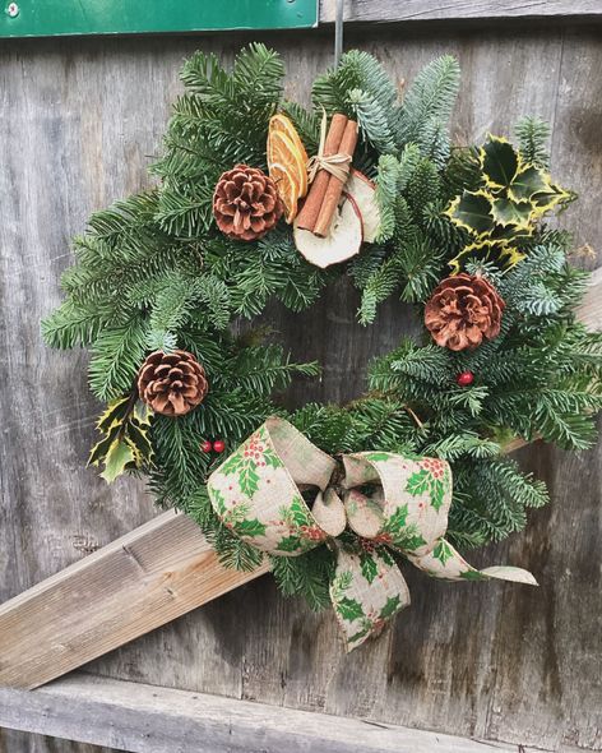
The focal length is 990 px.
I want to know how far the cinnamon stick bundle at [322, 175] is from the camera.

68 cm

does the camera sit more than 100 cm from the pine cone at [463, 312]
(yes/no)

No

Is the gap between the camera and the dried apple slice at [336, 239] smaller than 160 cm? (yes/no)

Yes

